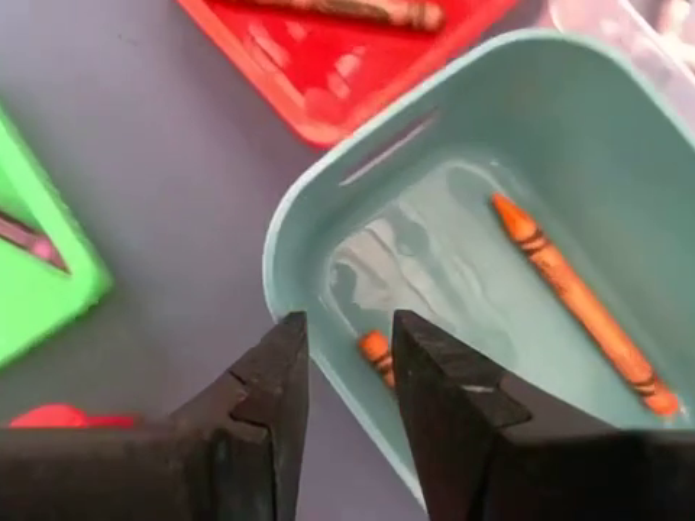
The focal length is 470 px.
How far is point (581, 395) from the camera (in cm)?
16.0
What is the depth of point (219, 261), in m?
0.163
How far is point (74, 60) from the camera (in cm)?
16.8
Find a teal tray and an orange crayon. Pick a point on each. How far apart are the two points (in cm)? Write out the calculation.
Teal tray: pixel (655, 203), depth ≈ 12.7 cm
Orange crayon: pixel (575, 295), depth ≈ 15.6 cm
Gap in the image plane ≈ 2.8 cm
Depth gap = 15.6 - 12.7 = 2.9 cm
Straight-line distance = sqrt(gap in the image plane^2 + depth gap^2) = sqrt(2.8^2 + 2.9^2) = 4.0 cm
